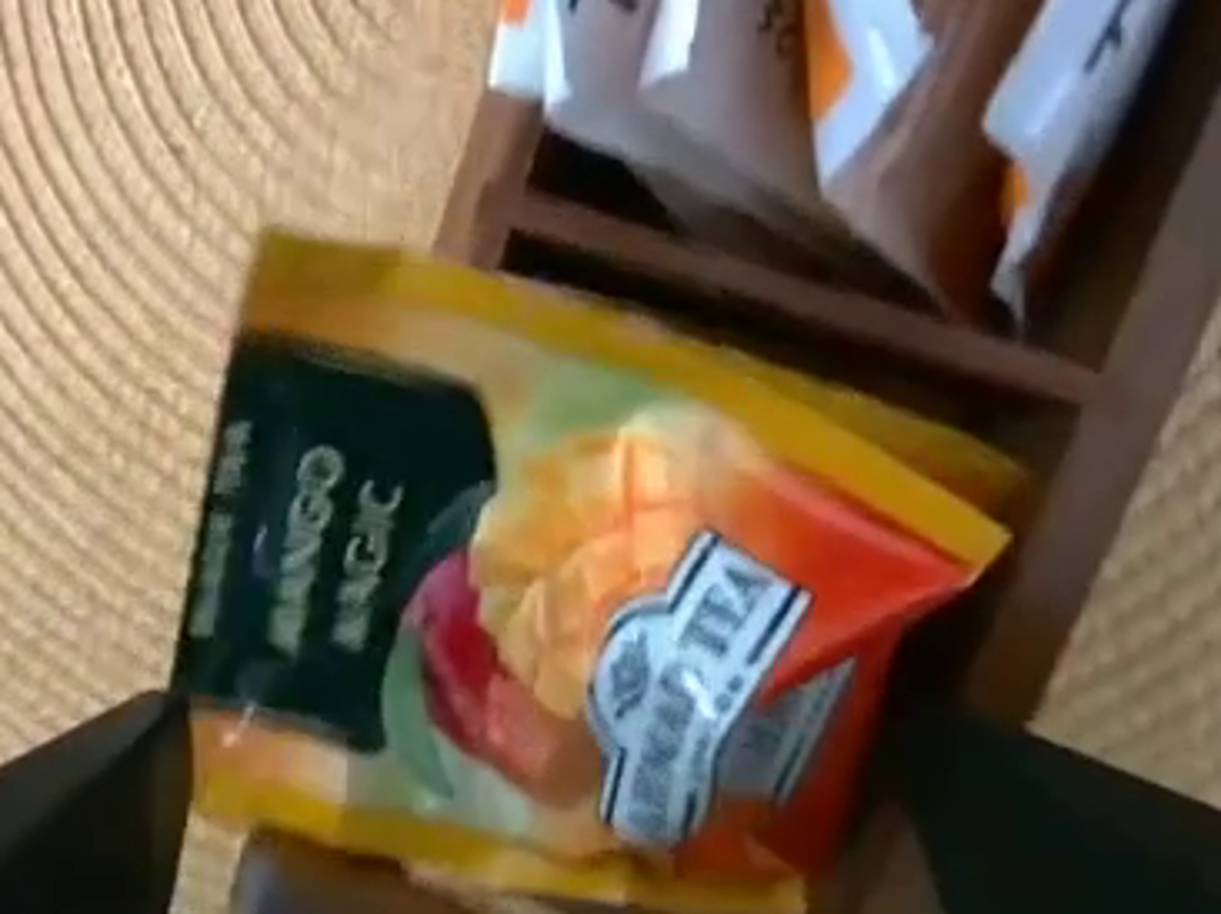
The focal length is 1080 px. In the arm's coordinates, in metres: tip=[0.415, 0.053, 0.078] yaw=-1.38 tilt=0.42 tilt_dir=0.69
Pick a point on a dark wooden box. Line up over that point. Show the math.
Dark wooden box: at (1122, 348)
Where the gripper would land: (562, 746)
Gap right in the image ~ 0.053 m
Gap up in the image ~ 0.038 m
Image right, in the arm's axes = (cos(yaw), sin(yaw)) = (cos(-1.38), sin(-1.38)) = (0.190, -0.982)
Image up, in the arm's axes = (-sin(yaw), cos(yaw)) = (0.982, 0.190)
Move = gap right * image right + gap up * image up = 0.053 * (0.190, -0.982) + 0.038 * (0.982, 0.190) = (0.047, -0.045) m
New position = tip + move = (0.415, 0.053) + (0.047, -0.045) = (0.462, 0.008) m
Distance to move = sqrt(0.047**2 + (-0.045)**2) = 0.065 m
Lined up already (within 0.02 m)? 0.065 >= 0.02, so no
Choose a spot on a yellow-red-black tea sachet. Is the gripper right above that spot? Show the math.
Yellow-red-black tea sachet: at (555, 618)
Where the gripper would land: (562, 746)
Gap right in the image ~ 0.001 m
Gap up in the image ~ 0.013 m
Image right, in the arm's axes = (cos(yaw), sin(yaw)) = (cos(-1.38), sin(-1.38)) = (0.190, -0.982)
Image up, in the arm's axes = (-sin(yaw), cos(yaw)) = (0.982, 0.190)
Move = gap right * image right + gap up * image up = 0.001 * (0.190, -0.982) + 0.013 * (0.982, 0.190) = (0.013, 0.001) m
New position = tip + move = (0.415, 0.053) + (0.013, 0.001) = (0.428, 0.054) m
Distance to move = sqrt(0.013**2 + 0.001**2) = 0.013 m
Lined up (within 0.02 m)? 0.013 < 0.02, so yes
